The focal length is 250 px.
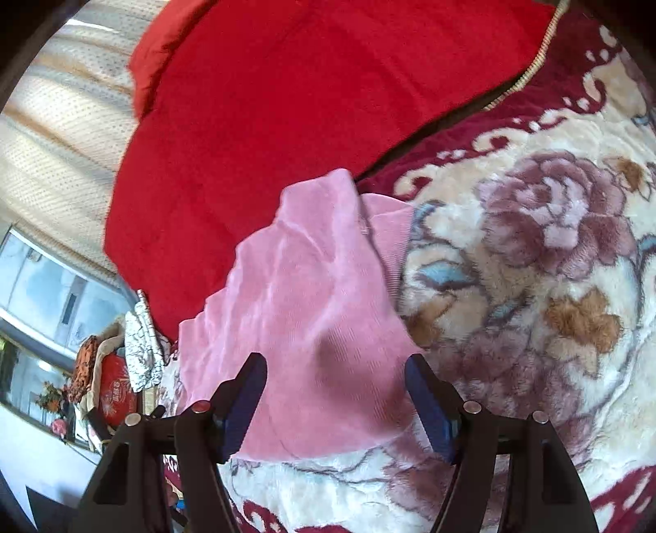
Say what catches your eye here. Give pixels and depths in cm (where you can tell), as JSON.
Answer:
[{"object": "pink garment", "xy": [304, 283]}, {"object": "floral plush blanket", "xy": [533, 263], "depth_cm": 12.3}, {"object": "red quilt", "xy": [287, 103], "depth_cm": 31.0}]

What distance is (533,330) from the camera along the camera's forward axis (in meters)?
0.111

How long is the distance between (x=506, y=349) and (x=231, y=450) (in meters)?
0.148

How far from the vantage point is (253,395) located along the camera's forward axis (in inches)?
3.77

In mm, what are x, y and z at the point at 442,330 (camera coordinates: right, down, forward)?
(74, 28, 156)

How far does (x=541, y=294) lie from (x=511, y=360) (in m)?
0.045

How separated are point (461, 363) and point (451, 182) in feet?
0.528

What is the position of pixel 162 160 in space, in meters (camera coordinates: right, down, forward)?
(-0.393, -0.298, 0.430)

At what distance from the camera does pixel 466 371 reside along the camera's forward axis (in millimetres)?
132

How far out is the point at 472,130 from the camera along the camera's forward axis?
21.0 cm

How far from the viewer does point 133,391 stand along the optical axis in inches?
27.31

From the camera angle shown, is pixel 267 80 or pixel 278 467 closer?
pixel 278 467

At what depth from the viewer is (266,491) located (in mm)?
180

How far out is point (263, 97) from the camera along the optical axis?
12.41 inches

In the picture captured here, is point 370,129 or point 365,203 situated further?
point 370,129

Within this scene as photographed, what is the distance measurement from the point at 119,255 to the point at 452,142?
103.1 cm

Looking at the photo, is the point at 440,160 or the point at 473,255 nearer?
the point at 473,255

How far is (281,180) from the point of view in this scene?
0.374 metres
